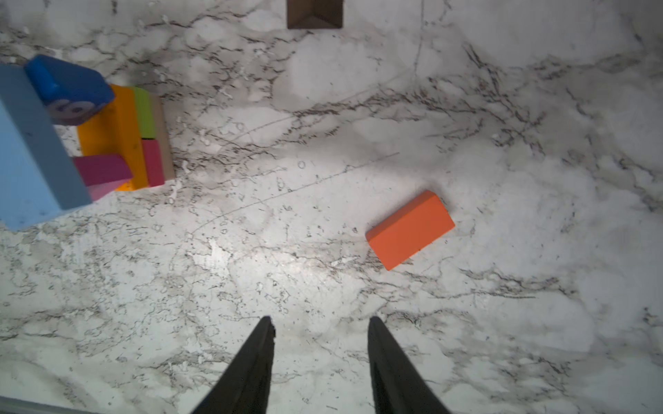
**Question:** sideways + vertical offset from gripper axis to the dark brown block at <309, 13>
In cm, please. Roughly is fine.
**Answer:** 1 cm left, then 12 cm up

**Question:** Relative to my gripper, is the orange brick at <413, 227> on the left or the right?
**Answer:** right

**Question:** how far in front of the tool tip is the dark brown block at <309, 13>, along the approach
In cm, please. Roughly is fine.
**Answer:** 12 cm

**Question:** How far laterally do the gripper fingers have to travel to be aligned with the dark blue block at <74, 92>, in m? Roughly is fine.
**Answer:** 0.12 m left

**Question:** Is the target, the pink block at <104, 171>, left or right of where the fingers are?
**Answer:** left

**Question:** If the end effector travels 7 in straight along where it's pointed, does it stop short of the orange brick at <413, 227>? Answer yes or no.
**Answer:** no

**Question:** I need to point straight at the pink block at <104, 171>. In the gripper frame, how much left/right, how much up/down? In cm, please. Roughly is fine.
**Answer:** 12 cm left, then 4 cm up

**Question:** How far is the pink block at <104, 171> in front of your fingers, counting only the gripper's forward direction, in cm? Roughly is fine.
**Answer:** 6 cm

